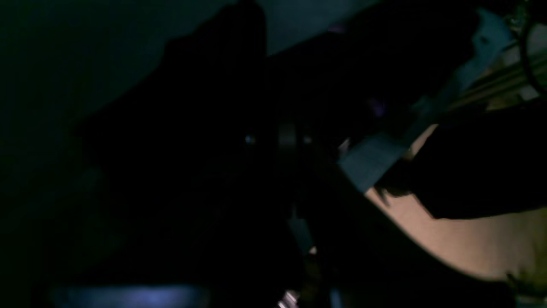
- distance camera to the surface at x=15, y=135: 16.6 cm
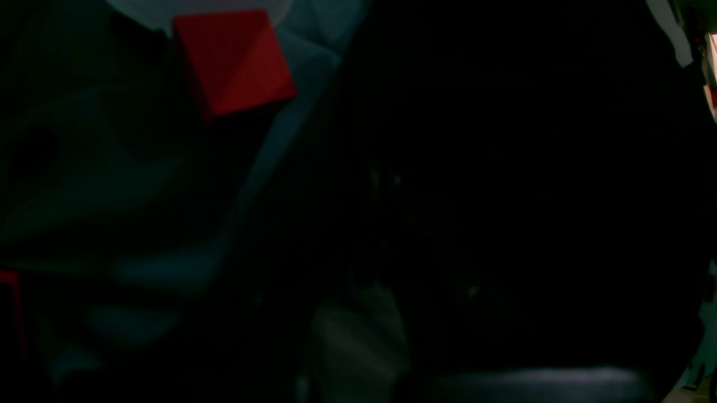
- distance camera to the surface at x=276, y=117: 13.0 cm
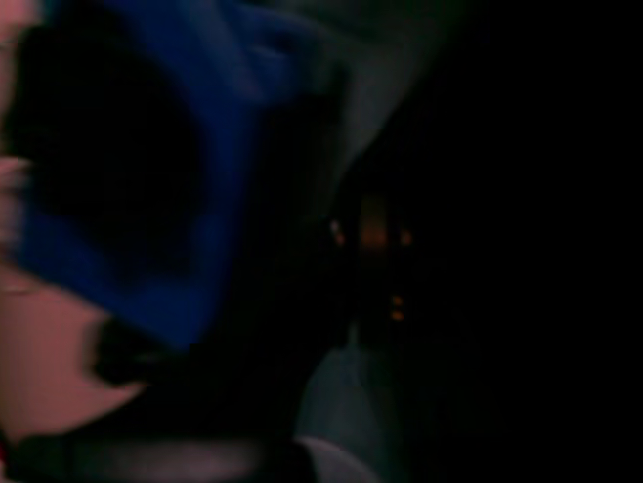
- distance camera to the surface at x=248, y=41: 12.3 cm
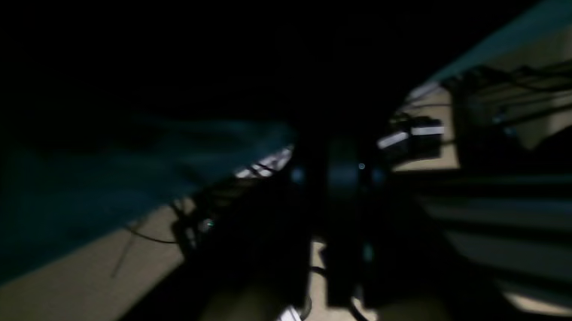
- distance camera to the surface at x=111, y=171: 18.7 cm
